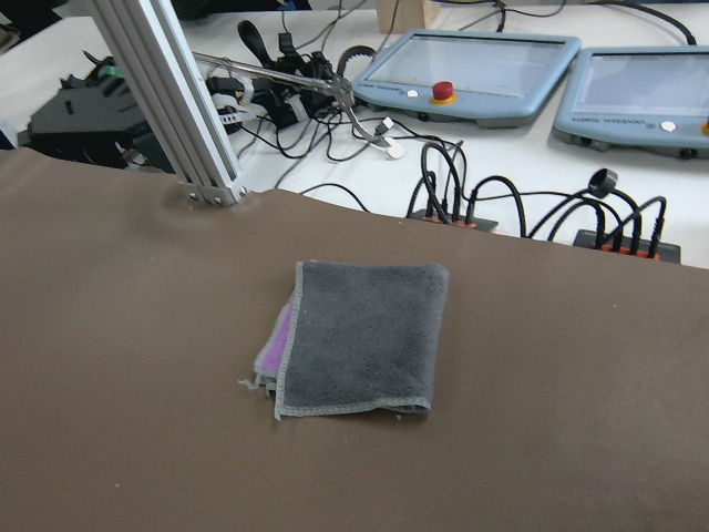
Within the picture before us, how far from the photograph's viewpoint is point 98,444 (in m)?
0.36

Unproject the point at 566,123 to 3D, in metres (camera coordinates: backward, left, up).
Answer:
(-0.625, -0.257, 0.172)

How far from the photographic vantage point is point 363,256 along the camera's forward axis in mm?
433

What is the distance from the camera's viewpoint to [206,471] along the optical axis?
1.093ft

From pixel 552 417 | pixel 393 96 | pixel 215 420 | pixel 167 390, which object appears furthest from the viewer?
pixel 393 96

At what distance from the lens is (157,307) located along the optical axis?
1.457 ft

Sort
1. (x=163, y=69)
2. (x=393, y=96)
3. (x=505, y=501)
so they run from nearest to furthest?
1. (x=505, y=501)
2. (x=163, y=69)
3. (x=393, y=96)

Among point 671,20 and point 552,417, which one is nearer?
point 552,417

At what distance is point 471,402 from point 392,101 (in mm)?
521

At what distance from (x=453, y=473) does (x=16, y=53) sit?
1.56 meters

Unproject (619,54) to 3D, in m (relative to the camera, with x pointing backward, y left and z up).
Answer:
(-0.710, -0.367, 0.291)

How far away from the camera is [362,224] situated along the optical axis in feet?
1.51

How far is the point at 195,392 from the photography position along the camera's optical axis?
0.38 metres

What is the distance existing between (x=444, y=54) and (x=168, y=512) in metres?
0.73

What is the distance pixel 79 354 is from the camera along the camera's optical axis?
42.5 cm

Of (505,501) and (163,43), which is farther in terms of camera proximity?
(163,43)

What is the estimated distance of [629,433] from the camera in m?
0.30

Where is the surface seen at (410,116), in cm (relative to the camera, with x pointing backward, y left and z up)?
(-75.1, -8.0, 21.6)

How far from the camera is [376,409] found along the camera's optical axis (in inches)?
13.33

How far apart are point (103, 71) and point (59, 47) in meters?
0.57

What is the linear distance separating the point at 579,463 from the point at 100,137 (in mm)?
655

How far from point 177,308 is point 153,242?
103 millimetres
